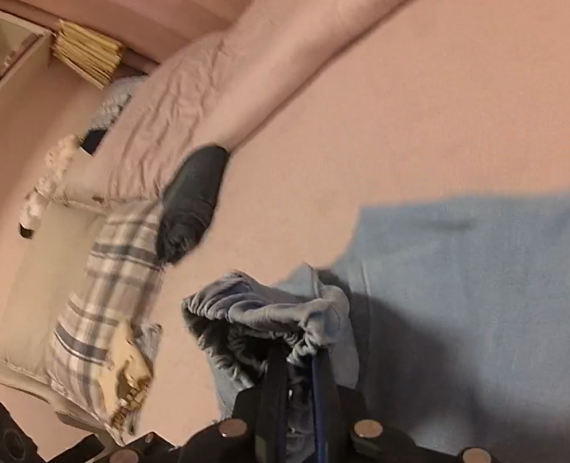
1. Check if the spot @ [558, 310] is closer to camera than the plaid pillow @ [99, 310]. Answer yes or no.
yes
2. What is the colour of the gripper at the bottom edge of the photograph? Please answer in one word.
Black
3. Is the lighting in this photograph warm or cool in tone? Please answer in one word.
Warm
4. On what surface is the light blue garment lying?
The light blue garment is lying on a bed.
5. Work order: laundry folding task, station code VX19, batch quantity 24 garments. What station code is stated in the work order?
The station code stated in the work order is VX19.
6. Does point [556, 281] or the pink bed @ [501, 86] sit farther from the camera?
the pink bed @ [501, 86]
